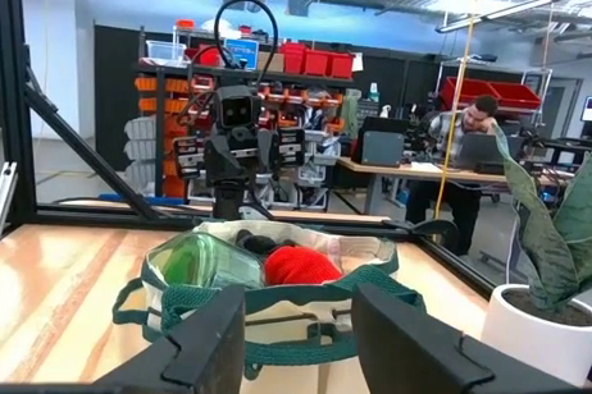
Prompt: up/down in my cam frame to face the bag at 268,331
A. up
B. down
Response: B

Prompt: How far ahead along the tool axis is the bag at 268,331 from the TCP?
A. 8 centimeters
B. 12 centimeters
C. 20 centimeters
D. 32 centimeters
Response: B

